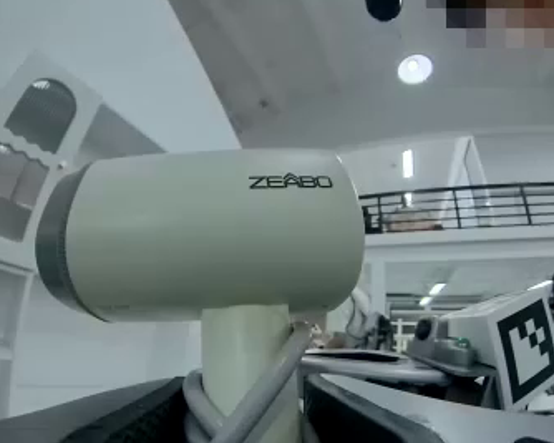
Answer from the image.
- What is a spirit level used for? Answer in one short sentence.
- It is used to check whether a surface is level or upright.
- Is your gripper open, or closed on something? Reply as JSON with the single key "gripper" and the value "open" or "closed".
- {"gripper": "closed"}
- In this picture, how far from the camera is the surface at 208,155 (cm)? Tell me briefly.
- 9.0 cm, roughly.
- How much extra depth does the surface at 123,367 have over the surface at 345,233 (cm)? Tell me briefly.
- 83.1 cm more distance.
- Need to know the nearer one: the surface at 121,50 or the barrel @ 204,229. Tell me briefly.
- The closer one is the barrel @ 204,229.
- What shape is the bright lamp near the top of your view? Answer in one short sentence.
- The lamp is round.
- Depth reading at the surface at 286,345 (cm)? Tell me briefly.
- Somewhere near 7.5 cm.
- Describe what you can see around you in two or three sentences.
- A pale hair dryer with dark lettering on its side fills much of the view, with a grey cord wrapped around its handle. Behind it is a bright indoor space with white walls, arched shelving on the left and an upper level with a dark railing on the right. A box with a black-and-white pattern sits at the right edge, near some equipment.
